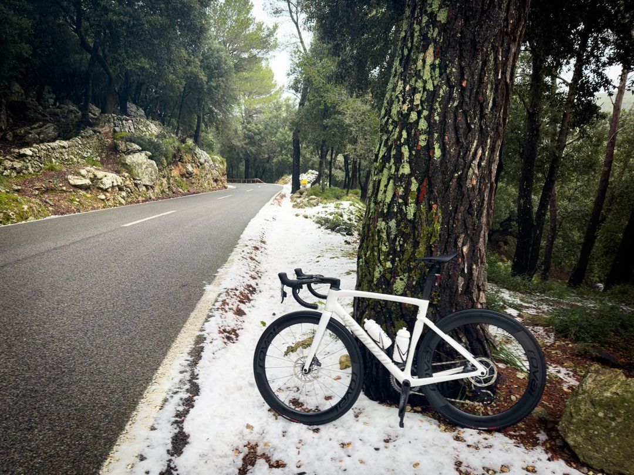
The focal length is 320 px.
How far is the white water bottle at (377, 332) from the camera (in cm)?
233.8
